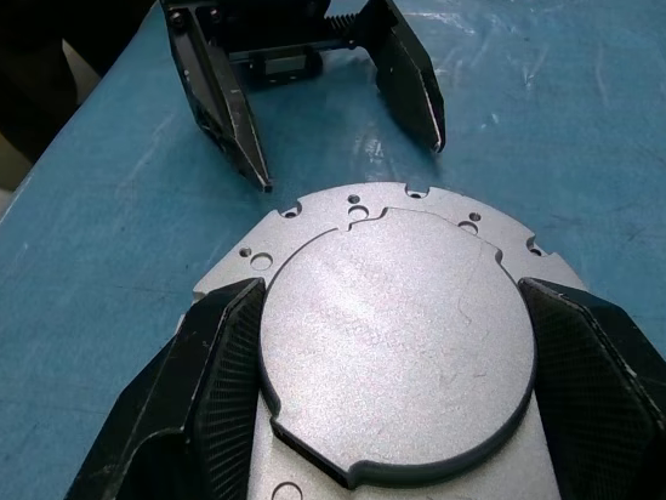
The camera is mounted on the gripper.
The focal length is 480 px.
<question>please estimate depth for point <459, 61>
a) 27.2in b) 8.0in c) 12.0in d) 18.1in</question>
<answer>b</answer>
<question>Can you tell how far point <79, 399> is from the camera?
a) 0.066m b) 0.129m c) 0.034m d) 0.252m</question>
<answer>b</answer>
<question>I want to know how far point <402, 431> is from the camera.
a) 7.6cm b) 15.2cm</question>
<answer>a</answer>
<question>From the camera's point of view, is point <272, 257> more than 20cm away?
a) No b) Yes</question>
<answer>a</answer>
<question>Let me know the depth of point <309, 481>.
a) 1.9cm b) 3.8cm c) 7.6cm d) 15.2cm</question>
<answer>c</answer>
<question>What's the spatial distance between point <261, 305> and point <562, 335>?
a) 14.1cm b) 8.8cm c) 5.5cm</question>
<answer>c</answer>
